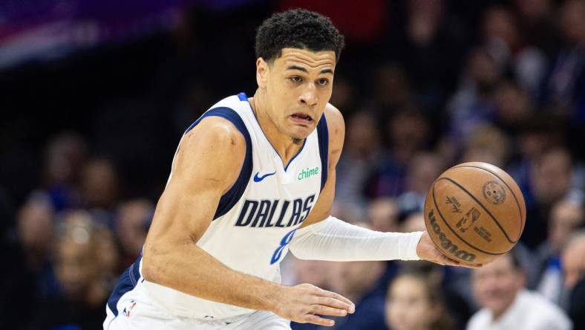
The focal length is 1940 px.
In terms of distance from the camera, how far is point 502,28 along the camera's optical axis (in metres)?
20.8

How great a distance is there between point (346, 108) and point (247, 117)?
12.3 m

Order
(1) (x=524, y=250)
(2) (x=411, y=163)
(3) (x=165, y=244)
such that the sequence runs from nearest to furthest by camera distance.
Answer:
(3) (x=165, y=244) < (1) (x=524, y=250) < (2) (x=411, y=163)

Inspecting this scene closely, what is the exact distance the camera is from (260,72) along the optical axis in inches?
365

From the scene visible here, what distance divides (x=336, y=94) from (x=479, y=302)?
643 cm

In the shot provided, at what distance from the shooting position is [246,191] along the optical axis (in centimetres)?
902

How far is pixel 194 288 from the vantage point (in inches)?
323

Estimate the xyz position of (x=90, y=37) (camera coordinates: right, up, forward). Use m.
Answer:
(-2.34, 1.48, 22.50)

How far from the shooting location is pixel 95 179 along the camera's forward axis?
21.7 m

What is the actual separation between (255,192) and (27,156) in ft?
47.5

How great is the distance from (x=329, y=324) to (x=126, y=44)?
1693 centimetres

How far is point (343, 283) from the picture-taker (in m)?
14.8

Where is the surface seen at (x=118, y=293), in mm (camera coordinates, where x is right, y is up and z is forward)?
(-885, -651, 9867)

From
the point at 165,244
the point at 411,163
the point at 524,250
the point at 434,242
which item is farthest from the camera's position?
the point at 411,163

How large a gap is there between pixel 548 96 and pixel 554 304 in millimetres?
5723

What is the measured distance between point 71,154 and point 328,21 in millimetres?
14212

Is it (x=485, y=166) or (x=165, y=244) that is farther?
(x=485, y=166)

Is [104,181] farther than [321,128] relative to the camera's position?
Yes

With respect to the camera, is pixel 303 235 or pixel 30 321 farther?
pixel 30 321

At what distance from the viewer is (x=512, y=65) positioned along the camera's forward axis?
20234 mm

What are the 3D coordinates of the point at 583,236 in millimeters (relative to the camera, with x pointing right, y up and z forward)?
(2054, -506, 13719)

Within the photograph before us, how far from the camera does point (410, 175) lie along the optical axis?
62.8 feet

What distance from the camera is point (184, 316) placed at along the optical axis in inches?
371
